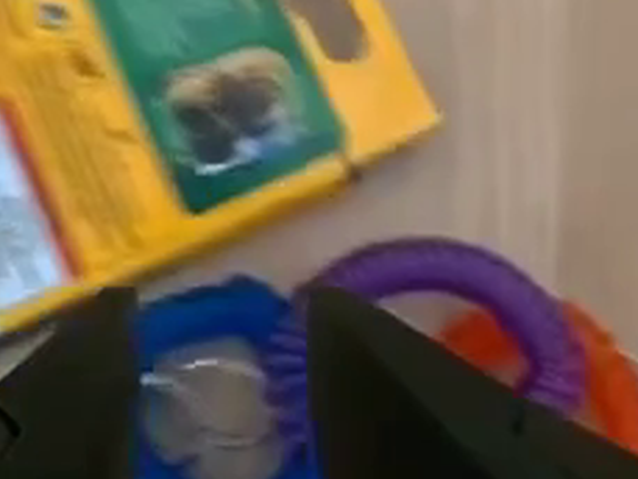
the surface at (497,463)–the surface at (480,65) distance - 129 mm.
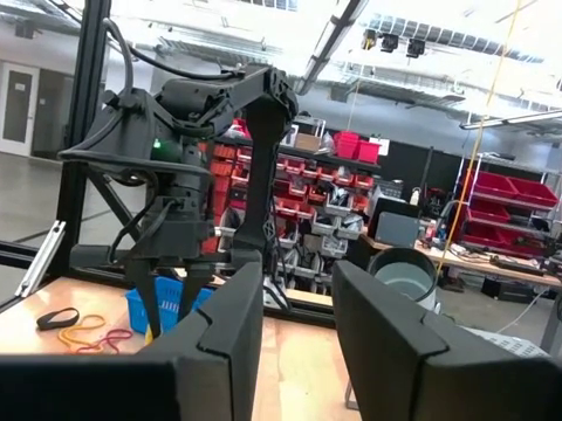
the surface at (193,223)–the surface at (370,195) distance - 2151 mm.
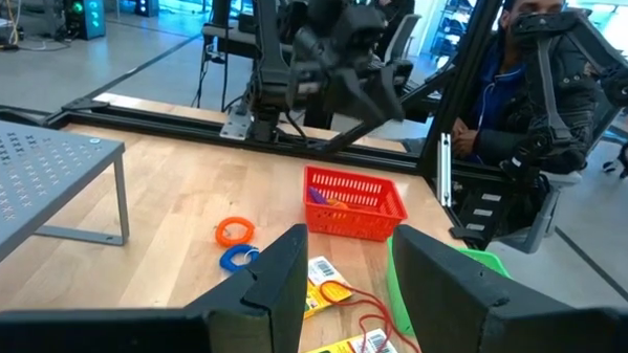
the surface at (110,35)–the surface at (359,98) distance - 5132 mm.
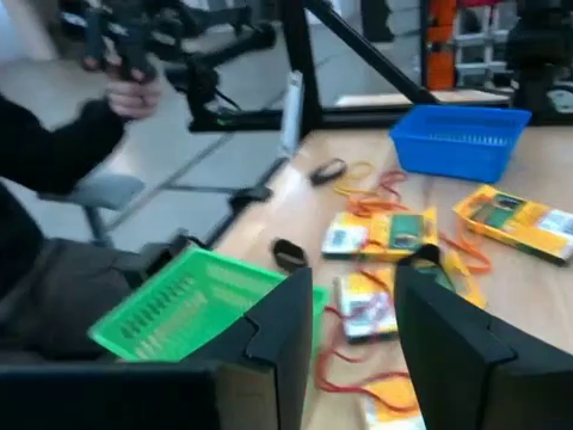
the surface at (282,227)–the surface at (544,65) distance - 439 mm.
